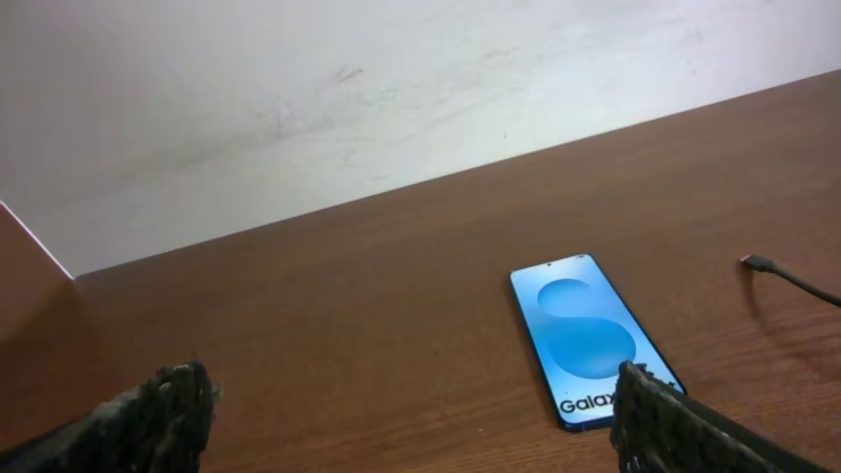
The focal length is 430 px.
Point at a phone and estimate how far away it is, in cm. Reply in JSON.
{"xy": [588, 334], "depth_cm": 30.4}
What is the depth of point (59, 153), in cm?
58.1
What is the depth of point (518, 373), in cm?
30.0
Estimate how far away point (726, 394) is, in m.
0.247
